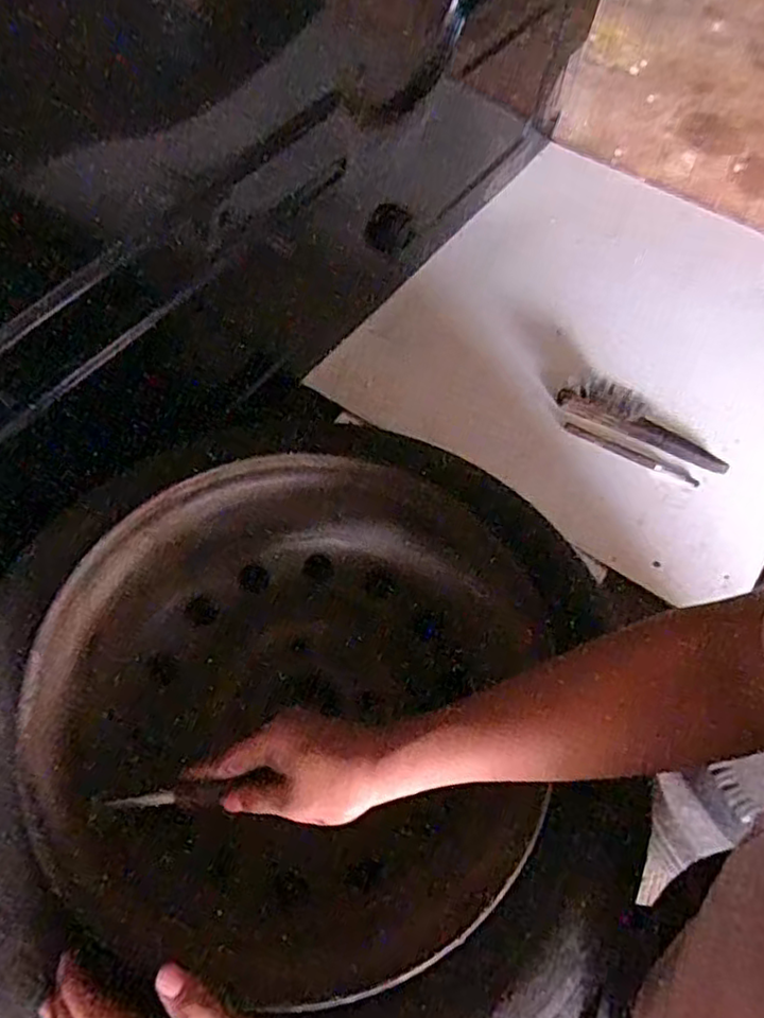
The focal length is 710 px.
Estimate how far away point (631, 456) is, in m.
0.840
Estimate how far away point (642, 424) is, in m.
0.836
